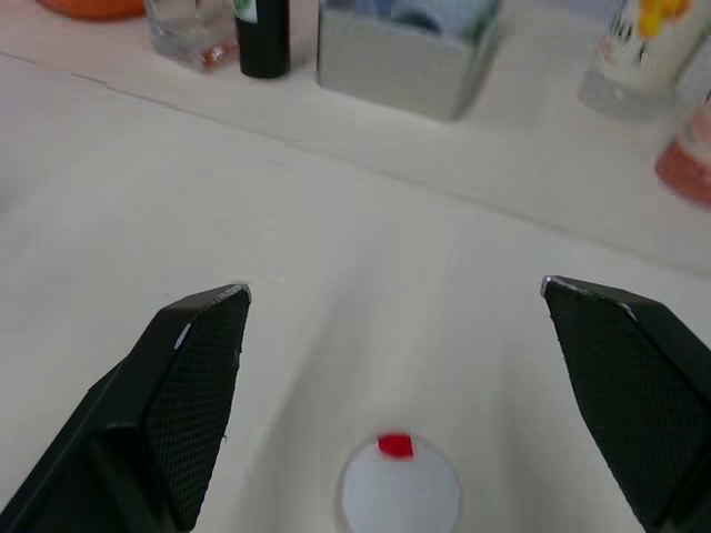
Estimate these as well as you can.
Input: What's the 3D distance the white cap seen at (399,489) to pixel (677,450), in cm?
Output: 8.8 cm
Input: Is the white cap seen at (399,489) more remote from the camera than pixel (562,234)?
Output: no
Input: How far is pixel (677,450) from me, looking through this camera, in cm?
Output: 6.2 cm
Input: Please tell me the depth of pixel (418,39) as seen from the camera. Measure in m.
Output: 0.278 m
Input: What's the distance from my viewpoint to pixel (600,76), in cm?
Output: 32.1 cm
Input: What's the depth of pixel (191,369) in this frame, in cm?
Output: 6.9 cm
